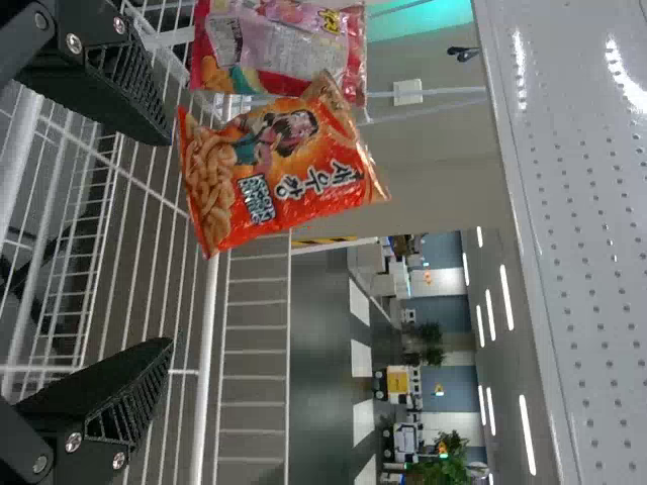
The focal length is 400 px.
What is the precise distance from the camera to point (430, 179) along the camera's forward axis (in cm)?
166.3

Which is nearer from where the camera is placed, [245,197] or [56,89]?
[56,89]

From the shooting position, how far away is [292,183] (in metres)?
0.438

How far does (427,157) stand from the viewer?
155.7 cm

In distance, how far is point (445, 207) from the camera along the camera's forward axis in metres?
1.938

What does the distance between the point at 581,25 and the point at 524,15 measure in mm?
66

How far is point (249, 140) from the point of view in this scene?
42.0cm

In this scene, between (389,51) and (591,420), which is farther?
(389,51)

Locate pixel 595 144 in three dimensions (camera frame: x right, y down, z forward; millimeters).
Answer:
(284, -101, 418)

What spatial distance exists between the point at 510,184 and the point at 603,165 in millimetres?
94

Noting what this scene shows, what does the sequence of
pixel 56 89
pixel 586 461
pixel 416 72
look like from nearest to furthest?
pixel 56 89
pixel 586 461
pixel 416 72

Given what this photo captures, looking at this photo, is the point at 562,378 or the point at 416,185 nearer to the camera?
the point at 562,378

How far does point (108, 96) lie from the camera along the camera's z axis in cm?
12.1

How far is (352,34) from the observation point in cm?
50.7

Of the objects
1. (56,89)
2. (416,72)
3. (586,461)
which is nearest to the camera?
(56,89)

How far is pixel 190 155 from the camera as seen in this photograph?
43.2 centimetres

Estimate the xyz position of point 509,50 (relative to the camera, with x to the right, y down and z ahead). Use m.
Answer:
(0.219, -0.231, 0.478)

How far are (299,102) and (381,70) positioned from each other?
4.785 feet

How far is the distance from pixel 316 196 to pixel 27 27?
356 mm

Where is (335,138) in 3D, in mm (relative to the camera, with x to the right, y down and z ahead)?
(8, -112, 438)

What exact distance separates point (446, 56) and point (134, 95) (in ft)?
5.947

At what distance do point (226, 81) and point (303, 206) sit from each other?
0.191 metres

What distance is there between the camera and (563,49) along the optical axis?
0.462 metres
